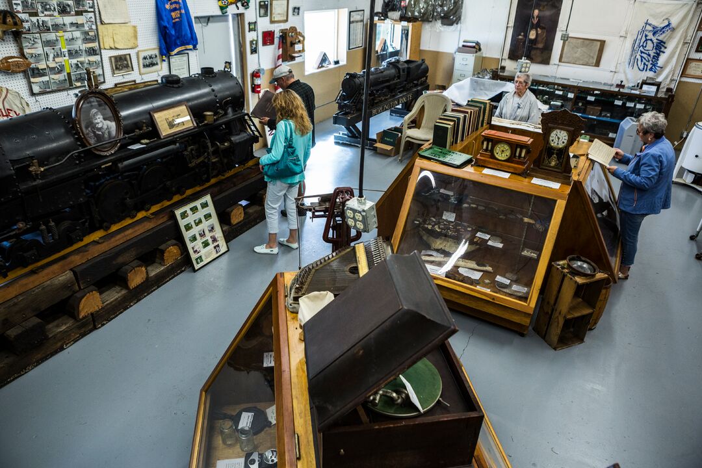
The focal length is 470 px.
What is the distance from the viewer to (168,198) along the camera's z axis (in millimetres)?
4504

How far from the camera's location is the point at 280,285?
2508 mm

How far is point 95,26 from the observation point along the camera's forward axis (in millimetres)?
4531

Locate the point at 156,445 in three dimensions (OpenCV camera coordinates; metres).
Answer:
(-1.19, 1.30, 2.91)

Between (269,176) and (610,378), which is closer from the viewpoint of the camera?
(610,378)

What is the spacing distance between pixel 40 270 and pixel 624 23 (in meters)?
9.76

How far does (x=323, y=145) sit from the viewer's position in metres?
8.03

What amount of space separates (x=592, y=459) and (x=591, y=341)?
1.23m

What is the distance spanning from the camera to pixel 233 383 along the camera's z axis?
256cm

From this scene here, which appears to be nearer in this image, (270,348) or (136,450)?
(270,348)

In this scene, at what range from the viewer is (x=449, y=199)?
14.2 feet

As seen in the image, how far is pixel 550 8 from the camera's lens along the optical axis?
358 inches

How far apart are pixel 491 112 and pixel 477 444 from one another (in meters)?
4.49

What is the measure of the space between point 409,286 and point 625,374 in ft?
9.63

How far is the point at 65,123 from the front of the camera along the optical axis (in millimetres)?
3520

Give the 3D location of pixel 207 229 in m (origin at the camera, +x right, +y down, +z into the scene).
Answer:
(-1.45, -0.04, 4.79)

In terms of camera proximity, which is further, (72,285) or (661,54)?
(661,54)

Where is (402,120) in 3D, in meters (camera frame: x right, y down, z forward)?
(1.05, -2.34, 9.78)

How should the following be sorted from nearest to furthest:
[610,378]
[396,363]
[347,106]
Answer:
1. [396,363]
2. [610,378]
3. [347,106]

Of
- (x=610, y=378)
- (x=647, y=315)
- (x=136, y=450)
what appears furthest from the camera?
(x=647, y=315)

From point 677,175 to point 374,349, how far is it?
7.67 m

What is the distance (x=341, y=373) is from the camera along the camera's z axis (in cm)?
147

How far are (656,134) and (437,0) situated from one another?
742 centimetres
